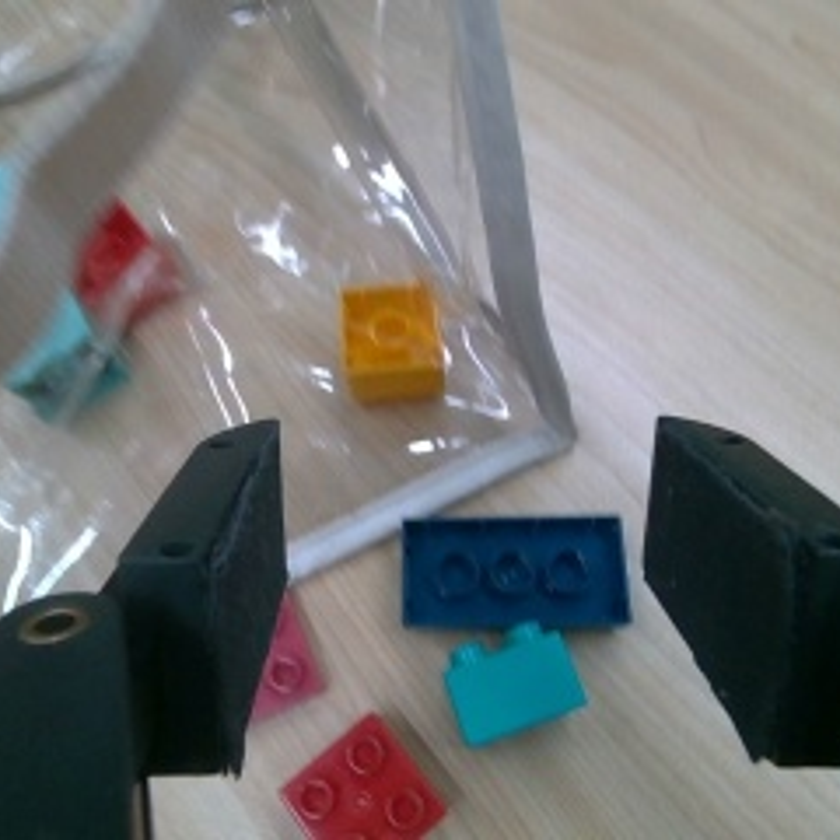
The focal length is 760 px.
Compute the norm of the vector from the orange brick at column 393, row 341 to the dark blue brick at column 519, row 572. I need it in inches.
3.1
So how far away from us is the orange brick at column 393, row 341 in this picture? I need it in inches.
9.3
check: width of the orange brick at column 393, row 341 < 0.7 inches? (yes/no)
No.
